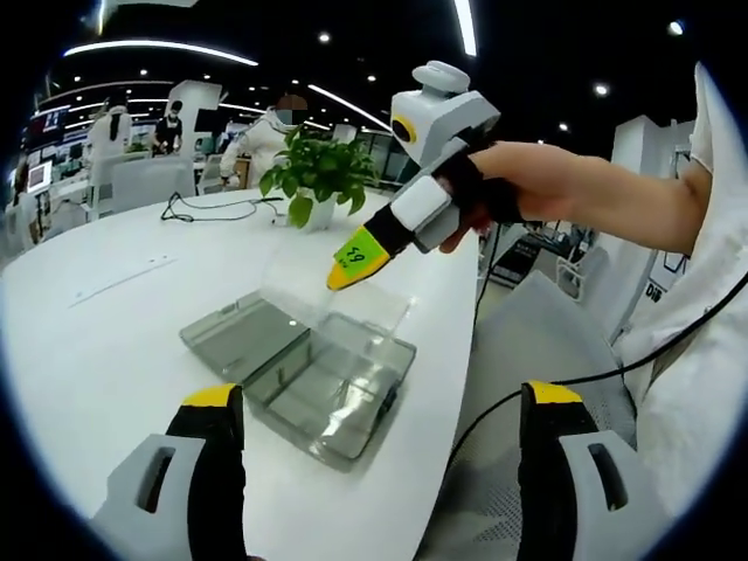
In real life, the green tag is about 2.8 cm long.
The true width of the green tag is 2.0 cm.
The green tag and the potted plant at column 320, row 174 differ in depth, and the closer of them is the green tag.
